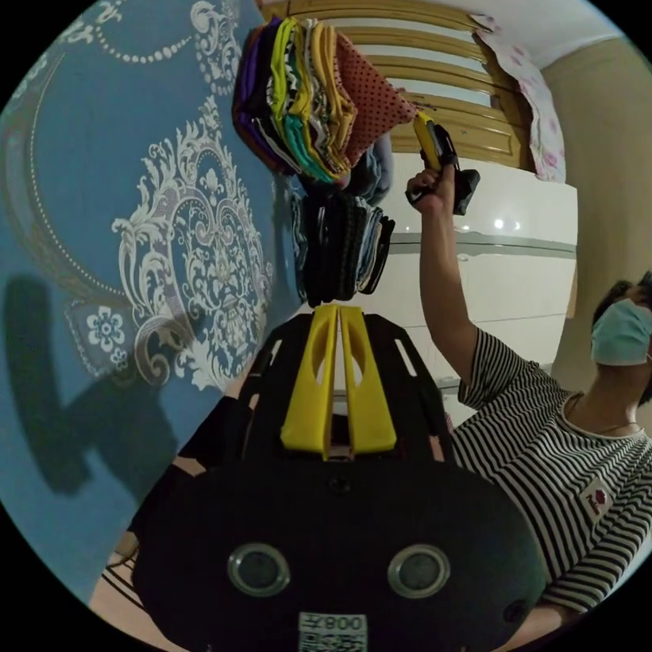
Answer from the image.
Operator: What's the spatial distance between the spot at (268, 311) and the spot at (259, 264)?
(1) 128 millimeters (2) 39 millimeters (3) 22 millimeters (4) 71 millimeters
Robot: 1
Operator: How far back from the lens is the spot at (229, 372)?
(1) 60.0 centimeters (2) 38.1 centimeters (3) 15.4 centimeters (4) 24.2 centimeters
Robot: 2
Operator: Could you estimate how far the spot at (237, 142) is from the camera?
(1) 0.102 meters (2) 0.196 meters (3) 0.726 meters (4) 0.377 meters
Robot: 4
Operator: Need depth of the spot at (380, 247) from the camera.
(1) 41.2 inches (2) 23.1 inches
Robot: 1
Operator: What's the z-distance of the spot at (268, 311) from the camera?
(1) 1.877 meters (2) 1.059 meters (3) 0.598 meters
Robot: 3
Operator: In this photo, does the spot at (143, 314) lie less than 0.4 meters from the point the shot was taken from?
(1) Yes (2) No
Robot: 1
